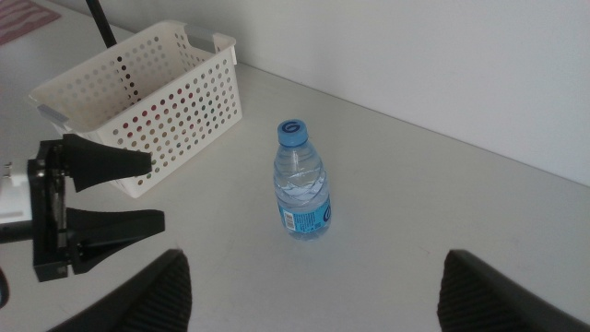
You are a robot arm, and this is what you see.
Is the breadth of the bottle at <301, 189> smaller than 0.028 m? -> nope
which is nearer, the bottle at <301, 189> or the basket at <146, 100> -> bottle
